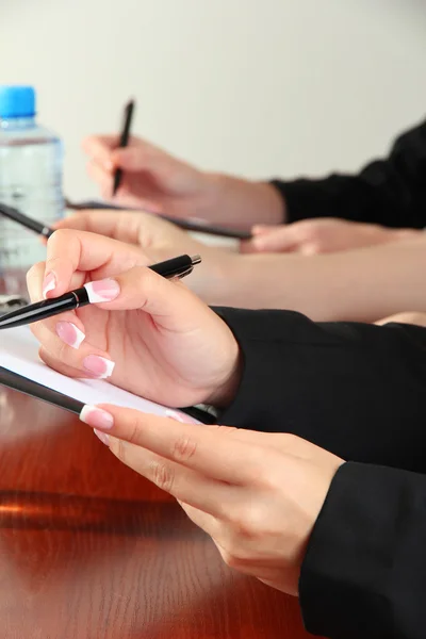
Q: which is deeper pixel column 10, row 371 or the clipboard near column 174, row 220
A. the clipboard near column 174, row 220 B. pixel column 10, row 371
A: A.
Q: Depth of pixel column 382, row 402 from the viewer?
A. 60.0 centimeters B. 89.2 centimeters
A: B.
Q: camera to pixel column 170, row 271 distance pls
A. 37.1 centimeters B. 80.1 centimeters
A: B.
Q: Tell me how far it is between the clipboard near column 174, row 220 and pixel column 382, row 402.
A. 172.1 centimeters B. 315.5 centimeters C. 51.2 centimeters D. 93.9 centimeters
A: C.
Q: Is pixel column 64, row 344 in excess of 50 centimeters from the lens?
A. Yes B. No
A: A.
